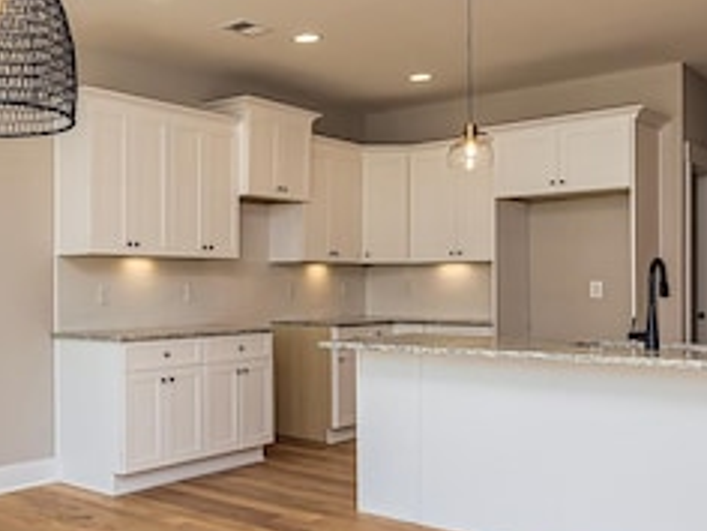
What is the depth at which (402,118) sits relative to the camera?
7.85 metres

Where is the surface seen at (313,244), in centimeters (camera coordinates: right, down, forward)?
(-35, -15, 682)

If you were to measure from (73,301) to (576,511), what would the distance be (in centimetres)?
299

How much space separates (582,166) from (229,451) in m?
3.03

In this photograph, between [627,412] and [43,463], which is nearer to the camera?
[627,412]

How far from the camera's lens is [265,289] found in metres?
6.78

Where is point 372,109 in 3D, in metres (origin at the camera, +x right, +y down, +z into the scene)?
(0.10, -1.34, 7.90)

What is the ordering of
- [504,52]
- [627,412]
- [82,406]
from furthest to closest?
[504,52] > [82,406] > [627,412]

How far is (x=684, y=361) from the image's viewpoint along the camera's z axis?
363 cm

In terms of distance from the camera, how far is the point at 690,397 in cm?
377

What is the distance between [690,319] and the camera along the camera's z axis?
6890 mm

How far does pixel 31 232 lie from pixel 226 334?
139 cm

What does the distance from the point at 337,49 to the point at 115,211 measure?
5.93 feet

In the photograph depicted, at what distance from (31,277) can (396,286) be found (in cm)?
365

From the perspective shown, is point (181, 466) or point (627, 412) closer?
point (627, 412)

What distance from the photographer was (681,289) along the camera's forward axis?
6659mm

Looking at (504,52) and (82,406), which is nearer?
(82,406)

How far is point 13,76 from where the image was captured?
221 cm

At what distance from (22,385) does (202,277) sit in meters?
1.69

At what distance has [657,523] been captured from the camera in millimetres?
3822

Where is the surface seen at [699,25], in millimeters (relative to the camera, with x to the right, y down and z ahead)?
(1894, -1362, 5675)

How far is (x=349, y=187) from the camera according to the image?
726cm

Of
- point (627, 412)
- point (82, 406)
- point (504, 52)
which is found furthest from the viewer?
point (504, 52)
